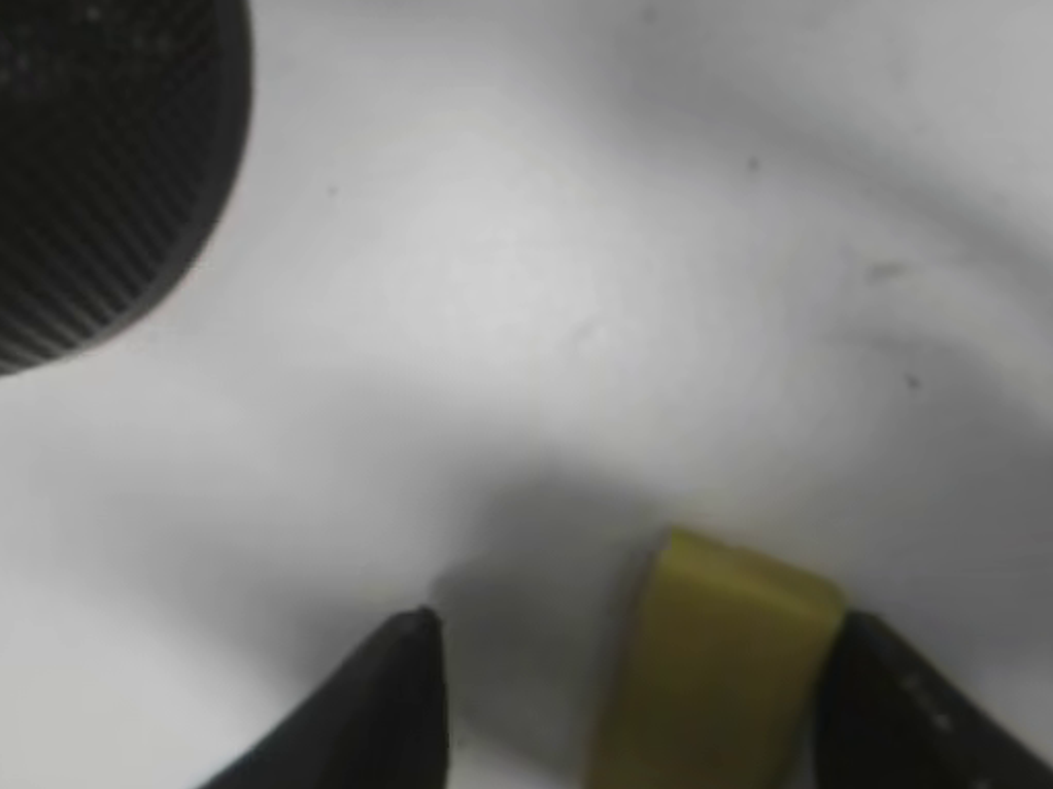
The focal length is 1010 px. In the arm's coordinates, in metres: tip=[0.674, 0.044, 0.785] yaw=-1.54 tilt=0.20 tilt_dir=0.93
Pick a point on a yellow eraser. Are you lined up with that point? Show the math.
Yellow eraser: at (709, 709)
Spot straight below the gripper: (629, 711)
Gap right in the image ≈ 0.009 m
Gap up in the image ≈ 0.001 m
Image right, in the arm's axes = (cos(yaw), sin(yaw)) = (cos(-1.54), sin(-1.54)) = (0.031, -1.000)
Image up, in the arm's axes = (-sin(yaw), cos(yaw)) = (1.000, 0.031)
Move = gap right × image right + gap up × image up = 0.009 × (0.031, -1.000) + 0.001 × (1.000, 0.031) = (0.001, -0.009) m
Target = tip + move = (0.674, 0.044) + (0.001, -0.009) = (0.675, 0.035) m
Distance to move = √(0.001² + (-0.009)²) = 0.009 m
Lined up (within 0.02 m)? 0.009 < 0.02, so yes
